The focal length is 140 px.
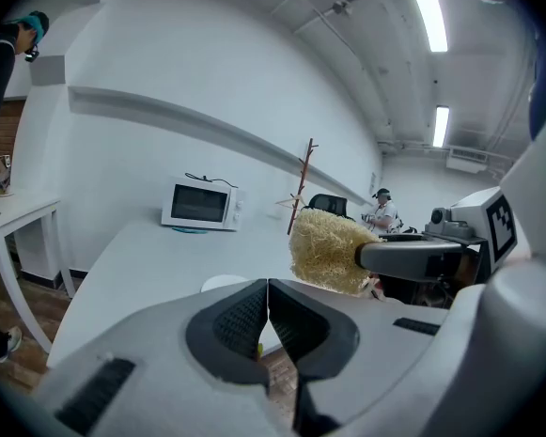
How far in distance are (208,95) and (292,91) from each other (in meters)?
0.922

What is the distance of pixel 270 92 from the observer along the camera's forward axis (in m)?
1.047

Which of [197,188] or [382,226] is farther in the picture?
[382,226]

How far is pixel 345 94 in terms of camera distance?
1.748 metres

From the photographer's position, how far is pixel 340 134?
1.859 metres

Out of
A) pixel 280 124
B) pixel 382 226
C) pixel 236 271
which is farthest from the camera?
pixel 382 226

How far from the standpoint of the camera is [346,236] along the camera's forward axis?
4.62 inches

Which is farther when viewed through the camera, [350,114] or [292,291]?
[350,114]

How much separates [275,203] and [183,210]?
107.5 cm

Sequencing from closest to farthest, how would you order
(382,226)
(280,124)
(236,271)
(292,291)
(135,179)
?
(292,291)
(236,271)
(135,179)
(280,124)
(382,226)

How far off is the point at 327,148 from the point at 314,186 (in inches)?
21.97

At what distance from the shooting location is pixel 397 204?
10.779 ft

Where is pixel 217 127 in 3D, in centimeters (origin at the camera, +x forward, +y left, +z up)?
(100.4, 46.0, 76.3)

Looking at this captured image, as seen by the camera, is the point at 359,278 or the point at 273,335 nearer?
the point at 359,278

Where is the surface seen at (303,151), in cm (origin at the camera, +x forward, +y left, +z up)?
(147.3, -34.1, 74.3)

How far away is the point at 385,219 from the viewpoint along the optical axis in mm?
1726

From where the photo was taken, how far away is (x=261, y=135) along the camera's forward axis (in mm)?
1130

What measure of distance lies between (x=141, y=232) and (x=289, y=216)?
151.6 cm

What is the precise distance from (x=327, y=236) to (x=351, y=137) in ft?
9.101

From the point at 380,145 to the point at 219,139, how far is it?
4113 millimetres

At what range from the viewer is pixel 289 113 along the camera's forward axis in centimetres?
123.9

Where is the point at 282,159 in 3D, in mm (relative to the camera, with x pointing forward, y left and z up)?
(1483, -107, 652)

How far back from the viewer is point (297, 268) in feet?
0.426
